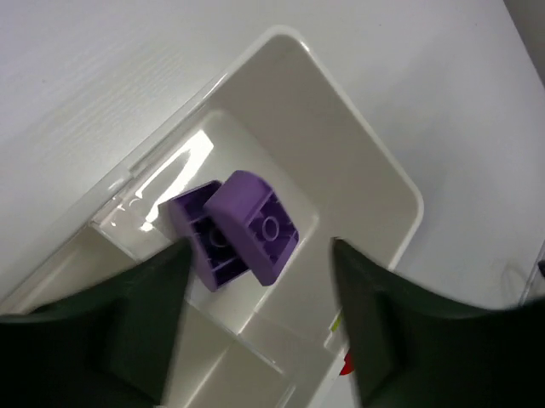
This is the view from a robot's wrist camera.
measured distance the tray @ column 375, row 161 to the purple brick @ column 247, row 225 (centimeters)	8.9
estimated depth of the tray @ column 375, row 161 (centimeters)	20.2
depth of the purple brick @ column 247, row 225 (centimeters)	17.1
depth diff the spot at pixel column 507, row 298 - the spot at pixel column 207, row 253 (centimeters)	22.7
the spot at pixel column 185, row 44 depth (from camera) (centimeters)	23.2
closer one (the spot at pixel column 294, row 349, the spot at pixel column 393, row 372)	spot at pixel column 393, row 372
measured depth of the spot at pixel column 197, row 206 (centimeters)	19.1
